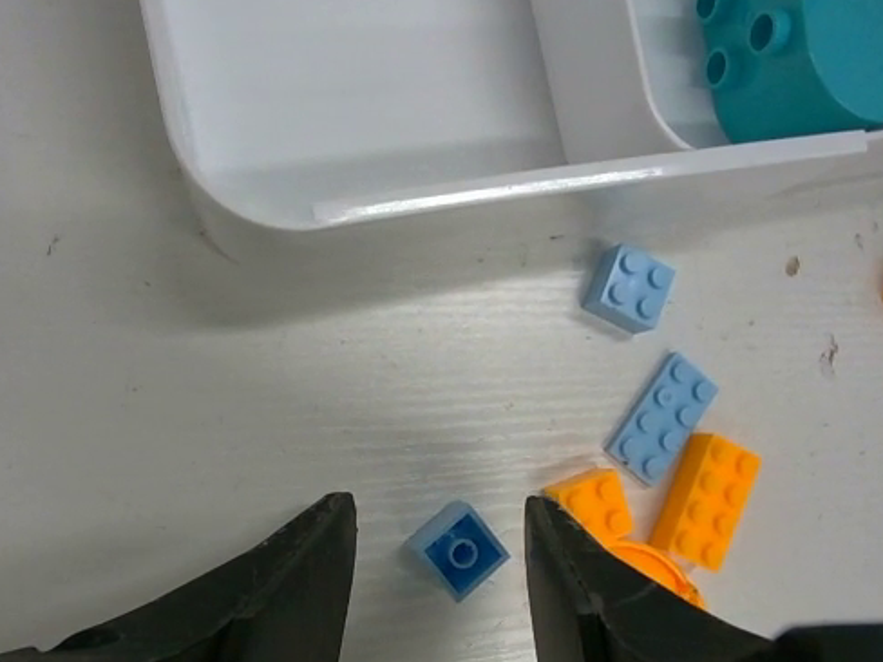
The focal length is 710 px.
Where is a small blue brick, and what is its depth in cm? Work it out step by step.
Location: (630, 284)
Edges: (595, 271), (663, 305)
Size in pixels = √((663 − 595)² + (305 − 271)²) = 76 px
True size ≈ 1.8 cm
Distance from the camera = focal length × true size ÷ size in pixels = 710 × 1.8 ÷ 76 = 16.8 cm
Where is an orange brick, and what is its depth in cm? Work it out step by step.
Location: (712, 485)
Edges: (683, 558), (728, 442)
Size in pixels = √((728 − 683)² + (558 − 442)²) = 124 px
True size ≈ 3.1 cm
Distance from the camera = focal length × true size ÷ size in pixels = 710 × 3.1 ÷ 124 = 17.8 cm
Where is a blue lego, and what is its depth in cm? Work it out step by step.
Location: (650, 438)
Edges: (628, 469), (697, 370)
Size in pixels = √((697 − 628)² + (469 − 370)²) = 121 px
True size ≈ 3.2 cm
Distance from the camera = focal length × true size ÷ size in pixels = 710 × 3.2 ÷ 121 = 18.8 cm
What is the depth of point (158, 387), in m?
0.147
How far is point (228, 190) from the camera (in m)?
0.149
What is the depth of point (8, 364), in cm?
13.9
